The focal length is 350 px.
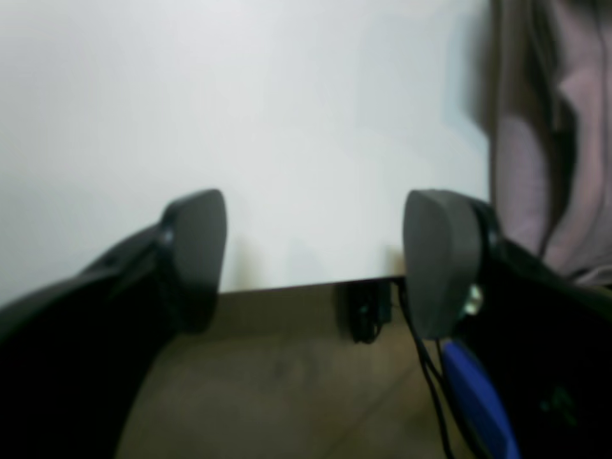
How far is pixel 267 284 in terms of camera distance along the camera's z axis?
0.164 m

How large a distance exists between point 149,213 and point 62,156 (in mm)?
39

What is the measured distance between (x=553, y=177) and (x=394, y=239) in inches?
2.86

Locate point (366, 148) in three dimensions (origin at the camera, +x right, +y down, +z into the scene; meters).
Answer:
(0.027, -0.035, 0.152)

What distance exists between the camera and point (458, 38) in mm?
143

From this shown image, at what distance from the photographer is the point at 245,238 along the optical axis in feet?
0.517

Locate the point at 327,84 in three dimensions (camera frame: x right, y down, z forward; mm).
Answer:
(9, -60, 144)

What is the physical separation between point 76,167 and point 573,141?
200 millimetres

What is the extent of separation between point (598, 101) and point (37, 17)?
212 millimetres

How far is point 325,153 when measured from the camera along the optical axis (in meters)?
0.151

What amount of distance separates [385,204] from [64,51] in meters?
0.141

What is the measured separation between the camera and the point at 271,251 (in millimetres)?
160

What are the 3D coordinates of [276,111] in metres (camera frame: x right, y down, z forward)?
(-0.012, -0.049, 0.145)

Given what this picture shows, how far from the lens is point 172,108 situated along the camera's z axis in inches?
5.55

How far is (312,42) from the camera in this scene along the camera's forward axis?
0.139 metres

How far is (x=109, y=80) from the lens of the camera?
0.136 m

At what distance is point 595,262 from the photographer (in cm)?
16.2

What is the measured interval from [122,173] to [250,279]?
0.229 ft
